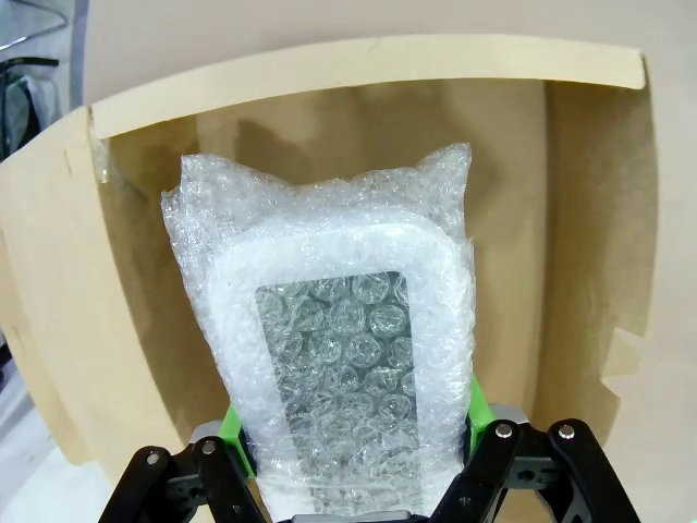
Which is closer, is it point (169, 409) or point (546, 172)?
point (169, 409)

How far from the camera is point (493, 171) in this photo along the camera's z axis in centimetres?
18.6

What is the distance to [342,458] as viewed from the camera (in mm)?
113

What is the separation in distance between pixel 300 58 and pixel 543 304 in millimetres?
184

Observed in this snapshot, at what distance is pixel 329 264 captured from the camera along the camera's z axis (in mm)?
95

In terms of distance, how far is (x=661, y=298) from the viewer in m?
0.205

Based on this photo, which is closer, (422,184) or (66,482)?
(422,184)

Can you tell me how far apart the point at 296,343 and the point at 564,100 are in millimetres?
161

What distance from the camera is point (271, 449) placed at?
0.369 feet

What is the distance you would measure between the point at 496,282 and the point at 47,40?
1.571 meters

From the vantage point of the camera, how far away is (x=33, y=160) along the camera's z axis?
12.6 centimetres

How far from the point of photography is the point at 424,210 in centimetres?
10.1

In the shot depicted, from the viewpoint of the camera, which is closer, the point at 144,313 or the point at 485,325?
the point at 144,313

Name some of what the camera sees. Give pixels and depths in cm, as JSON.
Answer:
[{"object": "bubble-wrapped clock", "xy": [337, 349], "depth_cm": 10.2}]

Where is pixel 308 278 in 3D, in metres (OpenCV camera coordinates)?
(-0.010, 0.003, 0.096)

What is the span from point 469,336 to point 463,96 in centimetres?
12.6

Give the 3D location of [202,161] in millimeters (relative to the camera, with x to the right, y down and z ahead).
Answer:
(-44, -31, 107)

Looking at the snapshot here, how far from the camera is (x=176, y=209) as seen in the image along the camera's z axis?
10.3 centimetres
